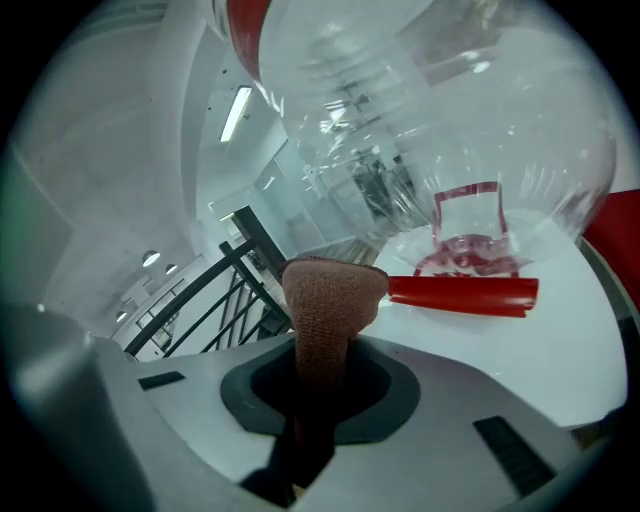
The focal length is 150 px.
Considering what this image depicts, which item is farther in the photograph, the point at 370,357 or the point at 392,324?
the point at 392,324

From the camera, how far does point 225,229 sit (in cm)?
301.4

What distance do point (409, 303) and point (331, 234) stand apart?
3.255m

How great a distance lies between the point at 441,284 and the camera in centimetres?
9.9

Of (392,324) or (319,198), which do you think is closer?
(392,324)

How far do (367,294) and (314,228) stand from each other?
3.432 metres

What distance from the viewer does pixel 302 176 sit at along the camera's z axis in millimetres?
2742

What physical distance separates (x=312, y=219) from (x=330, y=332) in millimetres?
3369

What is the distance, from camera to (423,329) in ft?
0.381

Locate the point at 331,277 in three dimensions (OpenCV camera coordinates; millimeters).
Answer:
(6, 12, 88)

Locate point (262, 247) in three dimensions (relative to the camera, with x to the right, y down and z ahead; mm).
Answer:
(-500, -75, 1219)

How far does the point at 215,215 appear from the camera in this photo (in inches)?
111.16

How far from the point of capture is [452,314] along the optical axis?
0.106 m

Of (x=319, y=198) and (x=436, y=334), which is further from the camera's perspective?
(x=319, y=198)

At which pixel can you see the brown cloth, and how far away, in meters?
[329, 300], 0.082 meters

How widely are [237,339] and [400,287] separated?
9.101ft

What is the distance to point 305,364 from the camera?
76 mm

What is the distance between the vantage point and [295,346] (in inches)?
3.12
